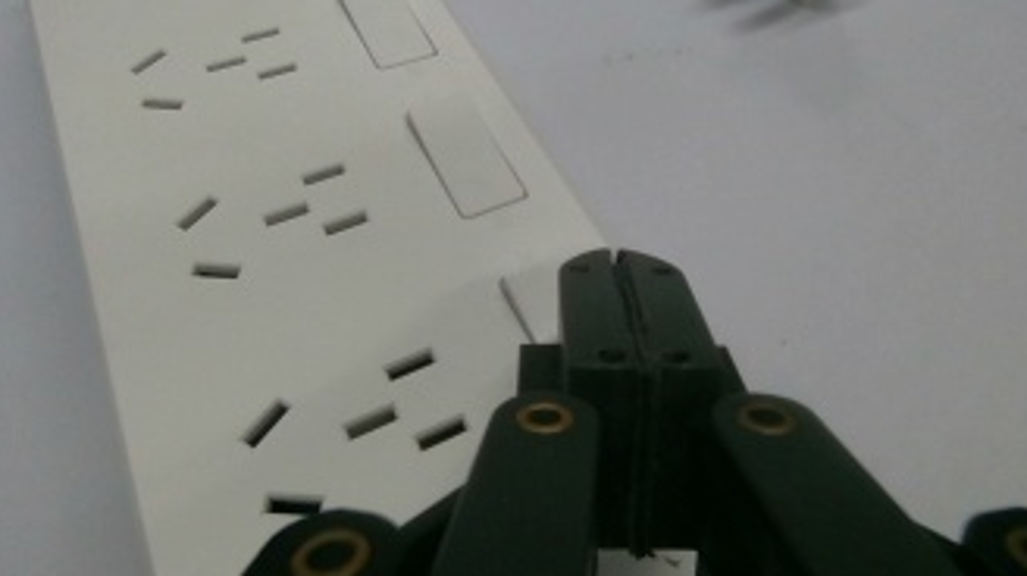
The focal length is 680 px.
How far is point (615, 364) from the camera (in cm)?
7.9
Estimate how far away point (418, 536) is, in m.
0.06
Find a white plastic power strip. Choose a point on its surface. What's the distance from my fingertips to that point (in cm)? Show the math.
Where the fingertips would meet: at (603, 317), depth ≈ 11.4 cm
White plastic power strip: at (336, 223), depth ≈ 12.4 cm
Ahead = object depth - fingertip depth = 12.4 - 11.4 = 1.0 cm
Right of the fingertips ≈ -4.8 cm
Down from the fingertips ≈ -1.6 cm
Distance = sqrt(ahead^2 + right^2 + down^2) = sqrt(1.0^2 + (-4.8)^2 + (-1.6)^2) = 5.2 cm
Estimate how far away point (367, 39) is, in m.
0.15
